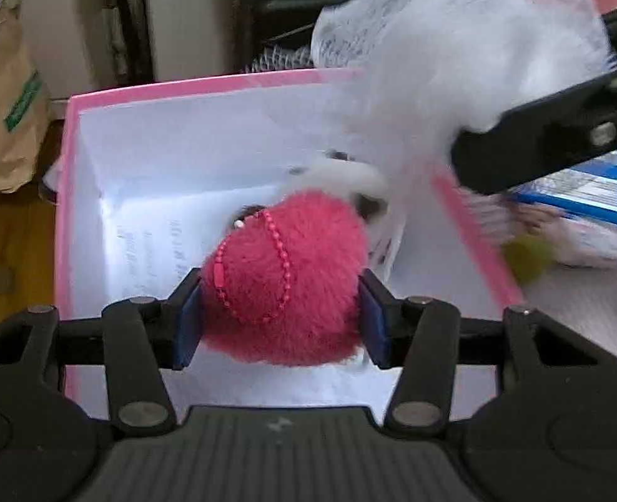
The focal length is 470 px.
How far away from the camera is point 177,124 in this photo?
0.28 m

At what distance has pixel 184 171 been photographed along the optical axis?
12.63 inches

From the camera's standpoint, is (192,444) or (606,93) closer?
(192,444)

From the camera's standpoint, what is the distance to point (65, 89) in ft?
3.65

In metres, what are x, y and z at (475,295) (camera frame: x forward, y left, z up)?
(0.238, -0.089, -0.026)

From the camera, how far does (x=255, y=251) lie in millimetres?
139

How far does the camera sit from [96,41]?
1082 millimetres

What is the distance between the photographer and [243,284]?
136 mm

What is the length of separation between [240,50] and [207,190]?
2.225ft

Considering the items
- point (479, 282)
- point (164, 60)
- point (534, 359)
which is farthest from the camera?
point (164, 60)

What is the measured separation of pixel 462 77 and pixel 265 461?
76 millimetres

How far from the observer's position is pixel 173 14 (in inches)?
36.69

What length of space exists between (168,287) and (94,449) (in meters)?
0.26

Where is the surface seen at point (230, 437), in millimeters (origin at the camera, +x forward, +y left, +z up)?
(57, 10, -25)

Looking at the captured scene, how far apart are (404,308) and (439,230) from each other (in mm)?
153

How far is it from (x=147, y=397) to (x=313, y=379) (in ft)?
0.74

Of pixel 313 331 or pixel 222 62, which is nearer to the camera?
pixel 313 331

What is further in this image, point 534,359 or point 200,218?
point 200,218

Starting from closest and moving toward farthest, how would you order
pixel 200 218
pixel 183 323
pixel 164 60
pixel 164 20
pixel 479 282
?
1. pixel 183 323
2. pixel 479 282
3. pixel 200 218
4. pixel 164 20
5. pixel 164 60

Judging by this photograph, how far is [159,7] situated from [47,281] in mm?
684

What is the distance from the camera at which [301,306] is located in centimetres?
13.6

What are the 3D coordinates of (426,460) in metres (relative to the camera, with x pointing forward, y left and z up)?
(0.053, -0.015, -0.027)

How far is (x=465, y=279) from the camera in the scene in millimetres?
245
